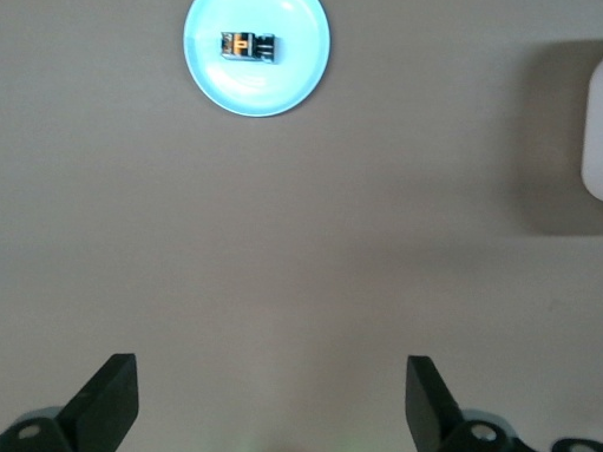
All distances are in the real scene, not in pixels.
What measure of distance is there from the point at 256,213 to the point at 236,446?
37.4cm

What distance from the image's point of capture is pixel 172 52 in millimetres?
596

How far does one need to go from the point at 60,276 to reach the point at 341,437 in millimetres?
487

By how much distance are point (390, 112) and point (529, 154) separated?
19.7 cm

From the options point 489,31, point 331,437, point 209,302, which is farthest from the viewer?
point 331,437

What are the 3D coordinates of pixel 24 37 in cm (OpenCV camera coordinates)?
(-37.1, -25.2, 59.6)

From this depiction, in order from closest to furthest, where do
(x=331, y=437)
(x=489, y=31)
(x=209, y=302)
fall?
(x=489, y=31) < (x=209, y=302) < (x=331, y=437)

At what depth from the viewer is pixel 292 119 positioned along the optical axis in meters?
0.610

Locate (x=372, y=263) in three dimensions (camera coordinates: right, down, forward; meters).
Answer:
(0.100, 0.053, 0.651)

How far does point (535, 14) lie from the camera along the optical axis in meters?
0.571

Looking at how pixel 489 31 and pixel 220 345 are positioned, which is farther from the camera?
pixel 220 345

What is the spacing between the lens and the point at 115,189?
0.639 metres

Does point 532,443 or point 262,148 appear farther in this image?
point 532,443

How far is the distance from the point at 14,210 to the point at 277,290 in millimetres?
395

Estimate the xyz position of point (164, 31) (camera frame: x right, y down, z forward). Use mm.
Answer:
(-180, -256, 590)

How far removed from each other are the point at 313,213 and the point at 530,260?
31.3cm

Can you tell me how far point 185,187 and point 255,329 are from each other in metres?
0.231

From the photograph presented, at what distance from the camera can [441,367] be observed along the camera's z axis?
2.243ft

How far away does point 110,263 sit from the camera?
0.663m

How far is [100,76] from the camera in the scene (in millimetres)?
605

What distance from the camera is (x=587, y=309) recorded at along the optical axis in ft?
2.155

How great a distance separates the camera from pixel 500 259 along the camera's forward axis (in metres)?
0.644
